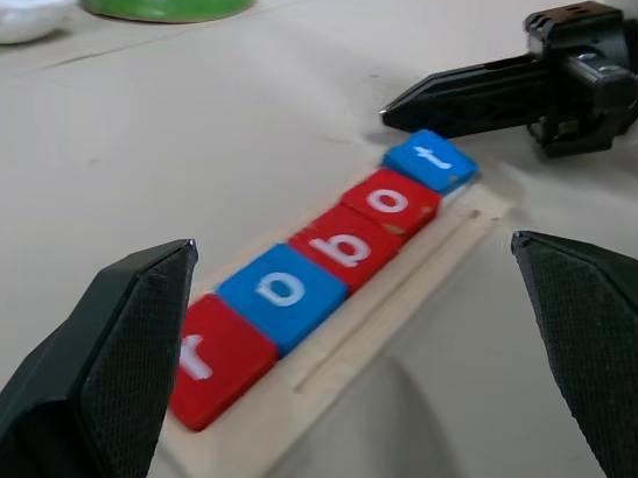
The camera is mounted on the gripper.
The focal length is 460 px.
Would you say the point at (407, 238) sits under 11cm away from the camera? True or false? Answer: false
